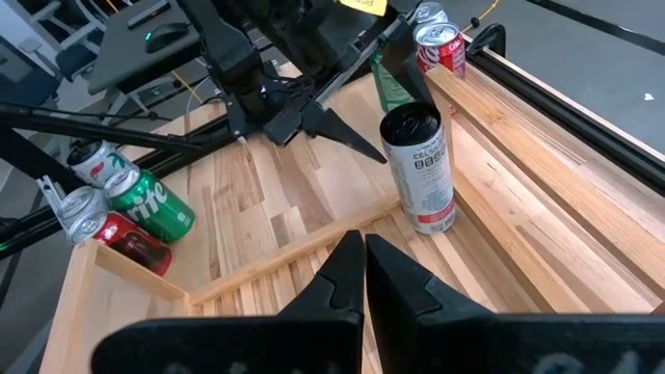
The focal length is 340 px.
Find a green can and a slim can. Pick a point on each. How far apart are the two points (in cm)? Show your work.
Green can: at (137, 193), depth: about 44.6 cm
Slim can: at (96, 161), depth: about 45.8 cm
Offset in the image plane: about 7.8 cm
Depth offset = 45.8 - 44.6 = 1.2 cm
Distance = sqrt(offset in the image plane^2 + depth offset^2) = sqrt(7.8^2 + 1.2^2) = 7.9 cm
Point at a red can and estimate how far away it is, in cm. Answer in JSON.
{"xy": [440, 41], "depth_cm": 42.6}
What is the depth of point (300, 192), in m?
0.509
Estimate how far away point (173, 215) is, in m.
0.495
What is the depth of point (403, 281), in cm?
7.1
